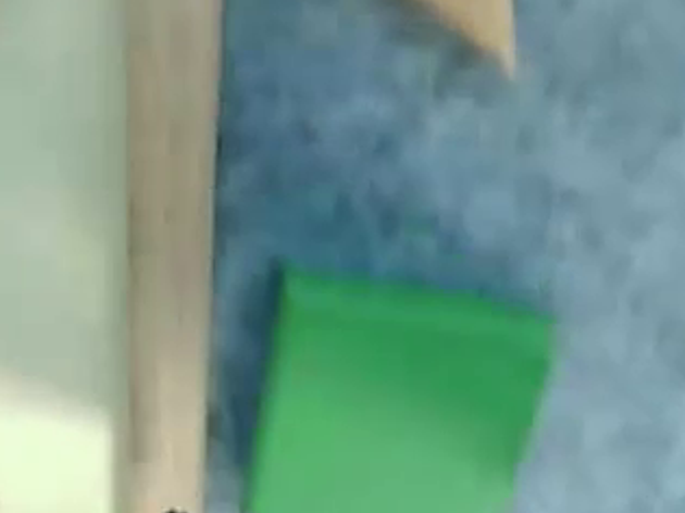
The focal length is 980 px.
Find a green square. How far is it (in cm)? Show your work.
Location: (401, 390)
Opposite edges: (266, 390), (527, 438)
Apparent span = sqrt((527 - 266)**2 + (438 - 390)**2) = 265 px
Physical span ~ 3.5 cm
Distance from the camera = focal length * physical span / apparent span = 980 * 3.5 / 265 = 12.9 cm
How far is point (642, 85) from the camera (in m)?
0.12
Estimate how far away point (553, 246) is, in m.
0.13
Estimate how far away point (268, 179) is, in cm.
12.3
